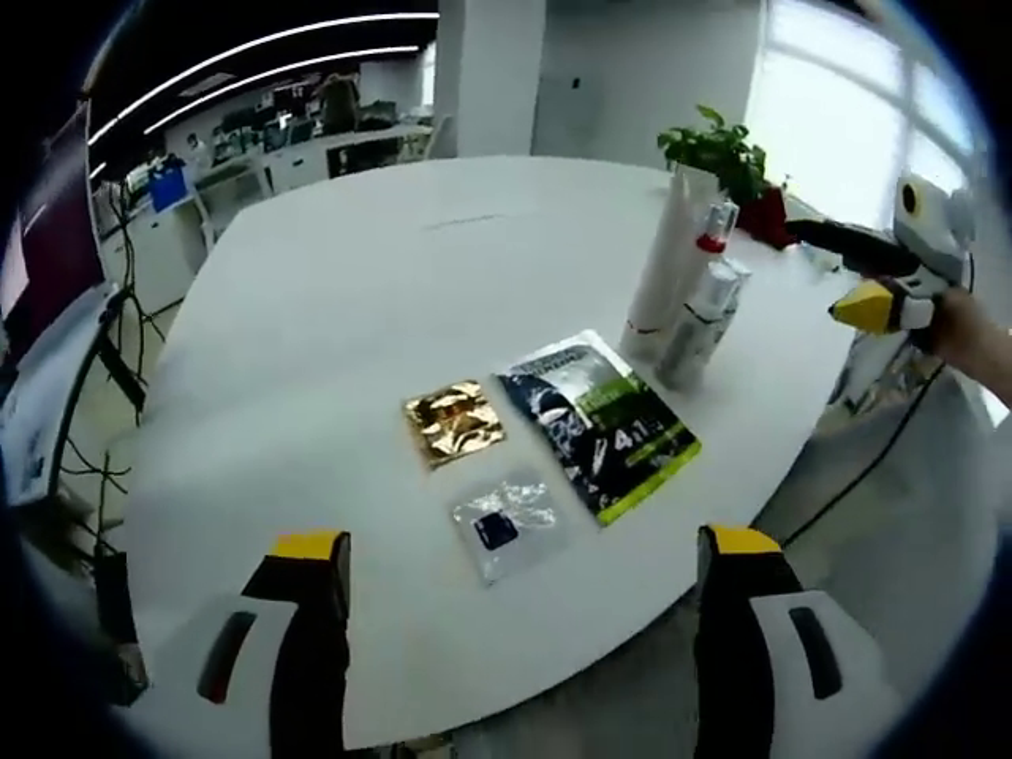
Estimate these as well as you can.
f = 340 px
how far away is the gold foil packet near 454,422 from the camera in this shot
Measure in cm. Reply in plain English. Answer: The distance between the lens and the gold foil packet near 454,422 is 25.4 centimeters.
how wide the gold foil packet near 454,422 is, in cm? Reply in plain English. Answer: To fit around the gold foil packet near 454,422, the fingers should spread 6.1 centimeters.
